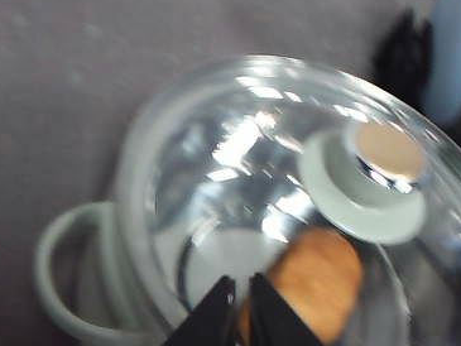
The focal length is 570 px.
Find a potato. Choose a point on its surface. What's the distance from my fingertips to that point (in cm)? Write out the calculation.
Where the fingertips would meet: at (247, 292), depth ≈ 12.3 cm
Potato: at (317, 287), depth ≈ 32.5 cm
Ahead = object depth - fingertip depth = 32.5 - 12.3 = 20.2 cm
Right of the fingertips ≈ 4.1 cm
Down from the fingertips ≈ 4.6 cm
Distance = √(ahead² + right² + down²) = √(20.2² + 4.1² + 4.6²) = 21.1 cm
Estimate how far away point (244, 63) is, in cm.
36.5
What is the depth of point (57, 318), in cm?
24.9
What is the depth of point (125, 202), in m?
0.275
